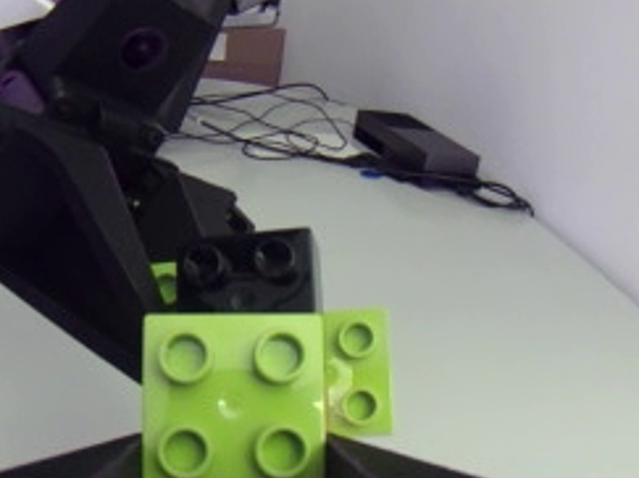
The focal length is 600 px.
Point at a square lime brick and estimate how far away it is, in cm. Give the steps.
Pixel: (232, 363)
Edge pixels: (144, 406), (323, 402)
Size in pixels = √((323 - 144)² + (406 - 402)²) = 179 px
Actual size ≈ 3.3 cm
Depth = focal length × actual size / size in pixels = 600 × 3.3 / 179 = 11.1 cm
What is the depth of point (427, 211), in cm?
82.3
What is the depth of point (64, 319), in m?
0.158
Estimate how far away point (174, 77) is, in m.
0.206
